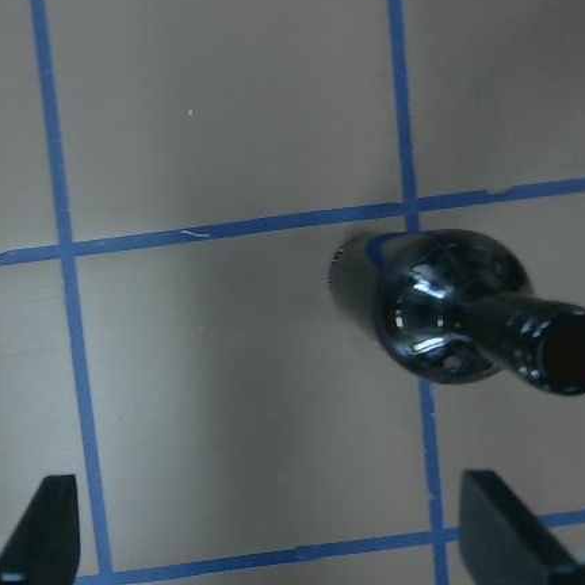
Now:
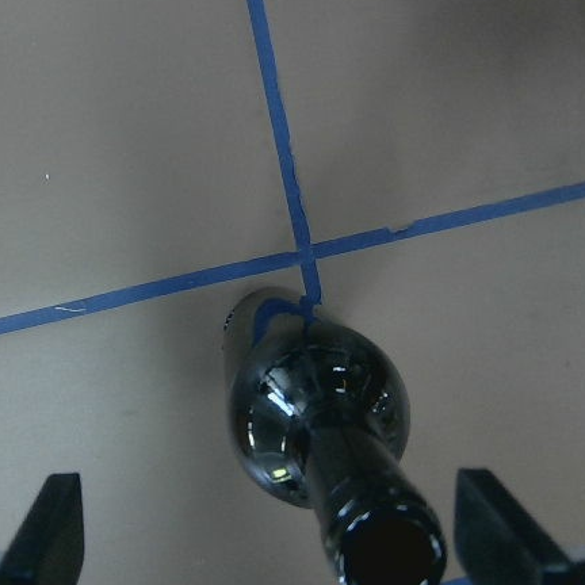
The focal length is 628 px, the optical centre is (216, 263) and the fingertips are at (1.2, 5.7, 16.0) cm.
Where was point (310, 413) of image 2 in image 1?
[459, 291]
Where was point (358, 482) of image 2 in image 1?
[530, 310]
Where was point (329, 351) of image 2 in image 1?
[468, 248]
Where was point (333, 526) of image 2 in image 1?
[519, 340]
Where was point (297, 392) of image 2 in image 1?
[443, 279]
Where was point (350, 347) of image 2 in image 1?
[486, 245]
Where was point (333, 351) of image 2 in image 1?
[472, 248]
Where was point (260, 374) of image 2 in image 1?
[404, 272]
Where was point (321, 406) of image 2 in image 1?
[469, 284]
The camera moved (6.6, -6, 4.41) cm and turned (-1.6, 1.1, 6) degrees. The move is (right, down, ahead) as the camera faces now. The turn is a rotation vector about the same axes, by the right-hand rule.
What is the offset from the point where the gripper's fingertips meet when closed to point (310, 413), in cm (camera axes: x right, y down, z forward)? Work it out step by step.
Match in image 1: (459, 291)
Lens distortion: small
Corrected for the turn = (459, 291) rotated by (1.6, -1.1, -6) degrees = (446, 249)
Parallax in y = 249 - 413 = -164 px
Pixels from centre = 249 - 263 = -14 px
Depth = (focal length × move down - pixels from centre × move ahead) / parallax = (628 × (-6) - (-14) × 4.41) / (-164) = (-3768 - (-61.74)) / (-164) = -3706.26 / (-164) = 22.6 cm
Right of the camera = (x - centre x) × depth / focal length = (310 - 216) × 22.6 / 628 = 3.4 cm
Down from the camera = (y - centre y) × depth / focal length = (413 - 263) × 22.6 / 628 = 5.4 cm
From the fingertips = (right, down, depth) - fingertips = (3.4, 5.4, 22.6) - (1.2, 5.7, 16.0) = (2.2, -0.3, 6.6) cm
Between the fingers? no
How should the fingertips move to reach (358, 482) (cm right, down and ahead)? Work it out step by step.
Match in image 1: (530, 310)
Lens distortion: small
Corrected for the turn = (530, 310) rotated by (1.6, -1.1, -6) degrees = (517, 260)
Parallax in y = 260 - 482 = -222 px
Pixels from centre = 260 - 263 = -3 px
Depth = (focal length × move down - pixels from centre × move ahead) / parallax = (628 × (-6) - (-3) × 4.41) / (-222) = (-3768 - (-13.23)) / (-222) = -3754.77 / (-222) = 16.9 cm
Right of the camera = (x - centre x) × depth / focal length = (358 - 216) × 16.9 / 628 = 3.8 cm
Down from the camera = (y - centre y) × depth / focal length = (482 - 263) × 16.9 / 628 = 5.9 cm
From the fingertips = (right, down, depth) - fingertips = (3.8, 5.9, 16.9) - (1.2, 5.7, 16.0) = (2.6, 0.2, 0.9) cm
Between the fingers? maybe
